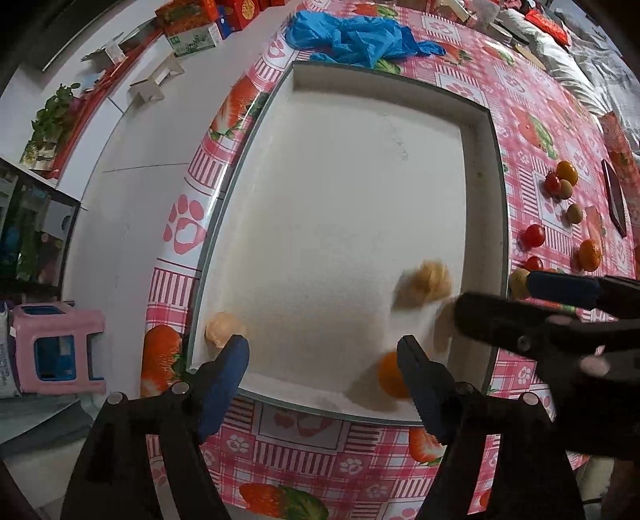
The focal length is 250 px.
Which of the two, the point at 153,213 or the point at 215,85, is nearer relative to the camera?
the point at 153,213

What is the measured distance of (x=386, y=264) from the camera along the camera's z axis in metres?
0.181

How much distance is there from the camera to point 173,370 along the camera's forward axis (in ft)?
0.528

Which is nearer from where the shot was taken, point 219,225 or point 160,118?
point 219,225

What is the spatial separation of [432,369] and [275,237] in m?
0.144

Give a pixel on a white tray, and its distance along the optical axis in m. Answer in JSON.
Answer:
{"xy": [485, 192], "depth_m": 0.180}

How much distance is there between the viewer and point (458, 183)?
190 mm

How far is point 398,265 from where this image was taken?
180 mm

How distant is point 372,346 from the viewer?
0.565 feet

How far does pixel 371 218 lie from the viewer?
0.610 ft

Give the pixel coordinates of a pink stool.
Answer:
(55, 348)

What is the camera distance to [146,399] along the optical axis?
6.4 centimetres

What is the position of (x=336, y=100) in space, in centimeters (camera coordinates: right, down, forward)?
(1.4, -17.4, 20.5)

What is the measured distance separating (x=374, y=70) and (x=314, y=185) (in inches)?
5.50

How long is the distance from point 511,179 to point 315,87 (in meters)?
0.231

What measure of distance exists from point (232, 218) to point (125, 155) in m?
1.299

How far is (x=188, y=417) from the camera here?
6.0cm

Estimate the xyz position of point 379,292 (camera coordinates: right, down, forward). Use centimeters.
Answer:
(4.1, 1.4, 17.8)

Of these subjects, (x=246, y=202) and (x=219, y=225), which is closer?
(x=219, y=225)

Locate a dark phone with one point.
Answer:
(614, 197)
